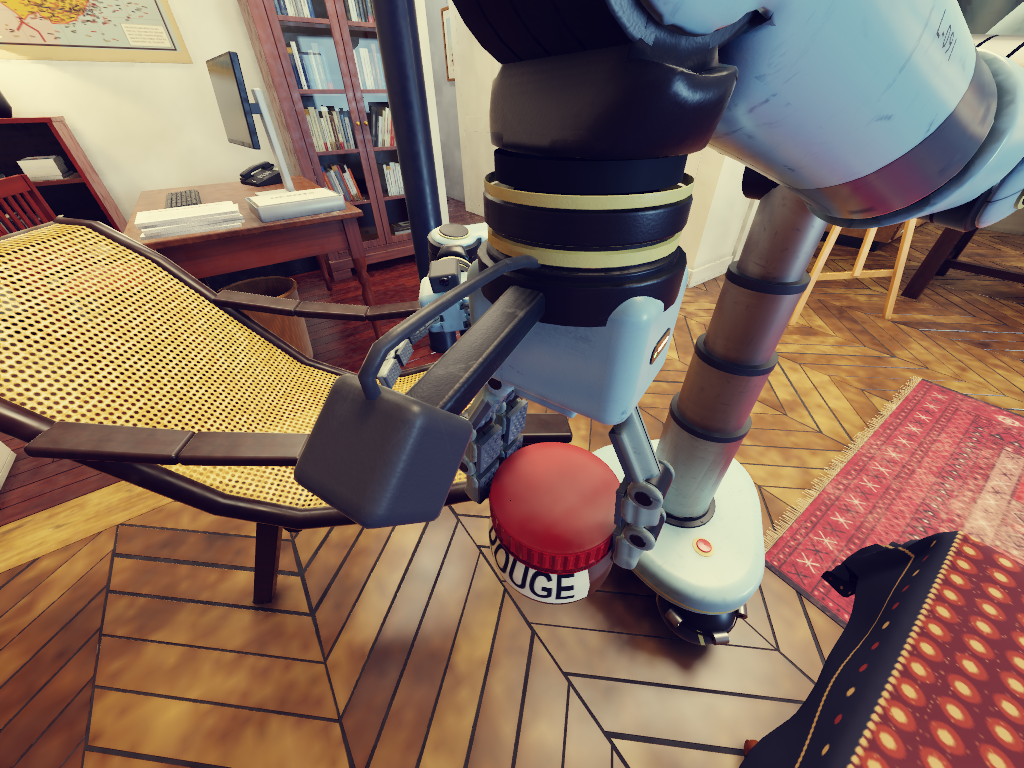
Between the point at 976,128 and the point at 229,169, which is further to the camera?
the point at 229,169

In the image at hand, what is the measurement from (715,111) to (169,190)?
9.483 feet

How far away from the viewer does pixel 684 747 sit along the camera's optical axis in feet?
2.628

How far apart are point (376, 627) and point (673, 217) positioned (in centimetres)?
120.3

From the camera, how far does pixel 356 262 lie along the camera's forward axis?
1702 millimetres

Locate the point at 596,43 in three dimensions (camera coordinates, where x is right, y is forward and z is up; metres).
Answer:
(0.018, 0.078, 0.072)

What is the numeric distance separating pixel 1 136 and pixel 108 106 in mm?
496

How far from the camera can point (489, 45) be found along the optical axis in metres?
0.102

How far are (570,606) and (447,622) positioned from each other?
0.339 metres

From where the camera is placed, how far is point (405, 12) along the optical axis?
4.119ft

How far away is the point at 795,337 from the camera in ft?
7.024

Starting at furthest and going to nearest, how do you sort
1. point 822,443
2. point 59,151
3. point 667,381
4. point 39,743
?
point 59,151, point 667,381, point 822,443, point 39,743

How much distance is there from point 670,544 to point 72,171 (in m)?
3.453

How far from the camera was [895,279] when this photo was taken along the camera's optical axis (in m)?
2.177

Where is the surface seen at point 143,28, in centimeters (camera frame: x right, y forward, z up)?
(-202.0, 202.6, 194.8)

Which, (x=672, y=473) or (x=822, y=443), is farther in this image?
(x=822, y=443)

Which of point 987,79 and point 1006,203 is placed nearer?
point 987,79

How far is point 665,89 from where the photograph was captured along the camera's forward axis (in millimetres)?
74

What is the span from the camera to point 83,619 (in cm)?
101.7

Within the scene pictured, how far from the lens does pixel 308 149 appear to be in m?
2.424

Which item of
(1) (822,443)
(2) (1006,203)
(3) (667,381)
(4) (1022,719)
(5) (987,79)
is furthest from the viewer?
(3) (667,381)

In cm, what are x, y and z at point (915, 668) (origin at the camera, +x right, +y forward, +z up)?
(33.3, 30.5, -23.5)

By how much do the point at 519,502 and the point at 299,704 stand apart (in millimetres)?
1078
